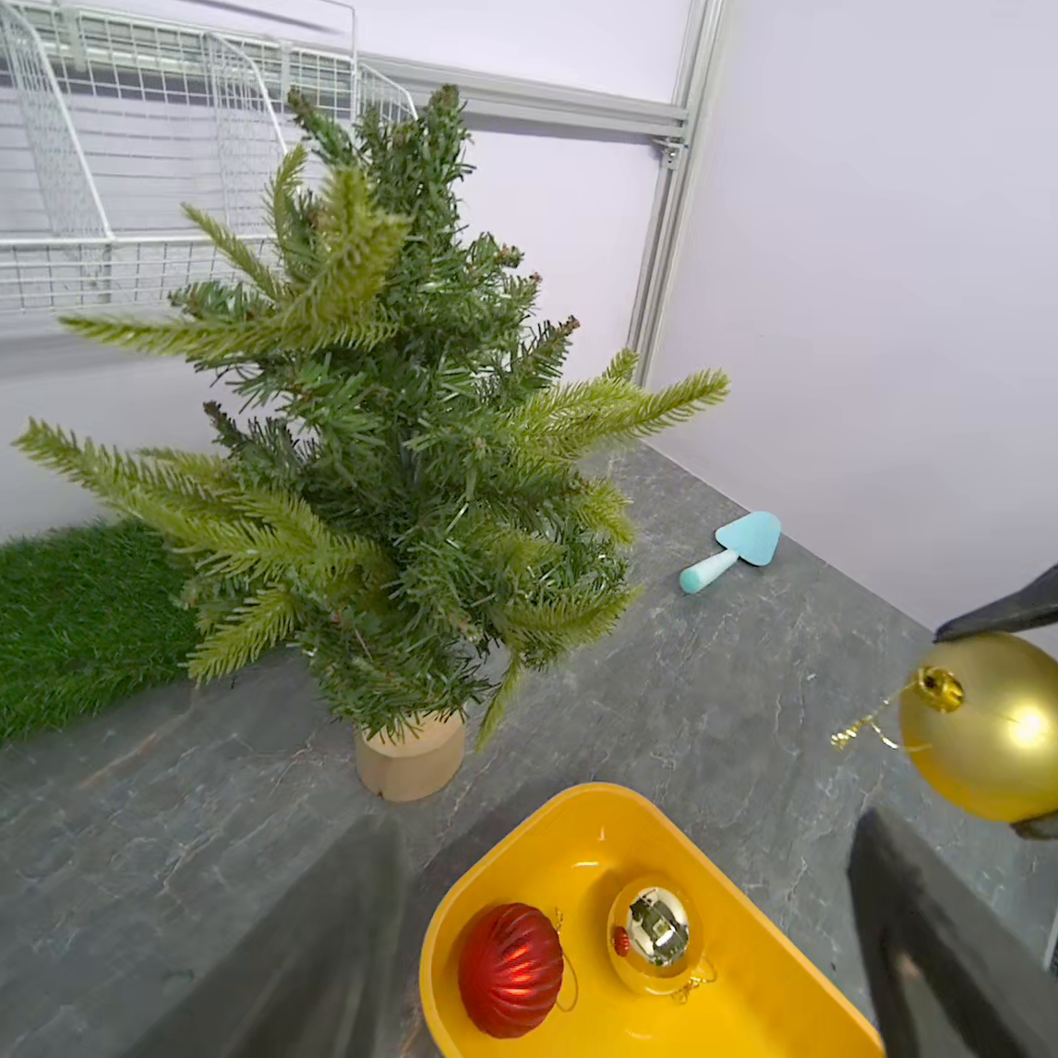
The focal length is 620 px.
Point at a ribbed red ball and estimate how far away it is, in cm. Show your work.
Pixel: (510, 968)
Edge pixels: (458, 970), (564, 970)
Size in the image = 564 - 458 = 106 px
Real size ≈ 5.6 cm
Depth = focal length · real size / size in the image = 620 · 5.6 / 106 = 32.8 cm
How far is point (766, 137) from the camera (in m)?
0.75
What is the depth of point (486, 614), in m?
0.28
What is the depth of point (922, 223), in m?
0.66
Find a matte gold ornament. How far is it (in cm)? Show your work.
Pixel: (996, 723)
Edge pixels: (950, 801), (1051, 657)
Size in the image = √((1051 - 950)² + (801 - 657)²) = 176 px
Real size ≈ 5.1 cm
Depth = focal length · real size / size in the image = 620 · 5.1 / 176 = 18.0 cm
